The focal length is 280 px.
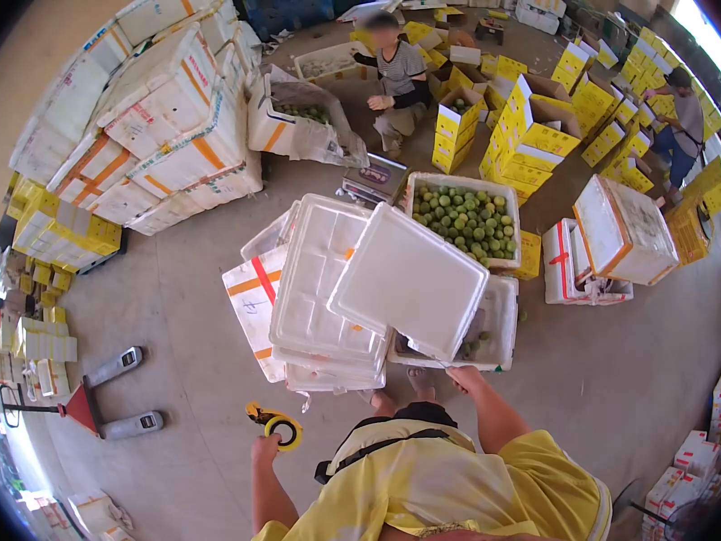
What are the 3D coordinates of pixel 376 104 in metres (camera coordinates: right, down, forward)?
(0.082, -0.850, 1.234)

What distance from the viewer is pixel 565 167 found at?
5.561 feet

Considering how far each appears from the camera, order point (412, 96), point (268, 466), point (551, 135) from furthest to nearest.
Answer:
point (412, 96) → point (551, 135) → point (268, 466)

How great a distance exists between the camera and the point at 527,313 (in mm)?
1296

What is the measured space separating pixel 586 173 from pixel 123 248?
12.328ft

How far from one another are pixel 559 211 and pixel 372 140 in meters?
1.50

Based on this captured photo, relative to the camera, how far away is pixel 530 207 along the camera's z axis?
158.1 centimetres

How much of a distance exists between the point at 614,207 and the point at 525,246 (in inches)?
22.50

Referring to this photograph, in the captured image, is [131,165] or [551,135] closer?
[551,135]

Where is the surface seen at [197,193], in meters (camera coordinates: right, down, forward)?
(-0.919, -0.432, 1.310)

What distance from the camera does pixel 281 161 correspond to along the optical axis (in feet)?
5.07

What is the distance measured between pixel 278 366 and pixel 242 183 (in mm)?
955

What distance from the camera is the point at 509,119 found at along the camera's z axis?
1.01m

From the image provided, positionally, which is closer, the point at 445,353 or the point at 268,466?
the point at 268,466

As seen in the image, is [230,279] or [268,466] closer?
[268,466]

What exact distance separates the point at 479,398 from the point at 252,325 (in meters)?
0.99

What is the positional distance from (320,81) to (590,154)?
6.594 ft

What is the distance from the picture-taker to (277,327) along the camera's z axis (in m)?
0.96

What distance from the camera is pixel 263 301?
1.18m

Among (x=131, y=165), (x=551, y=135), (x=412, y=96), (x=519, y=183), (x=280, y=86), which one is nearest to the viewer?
(x=551, y=135)

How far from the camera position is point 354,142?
148.8 cm

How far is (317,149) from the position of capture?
4.724 feet

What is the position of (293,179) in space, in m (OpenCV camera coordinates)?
(-0.422, -0.575, 1.652)
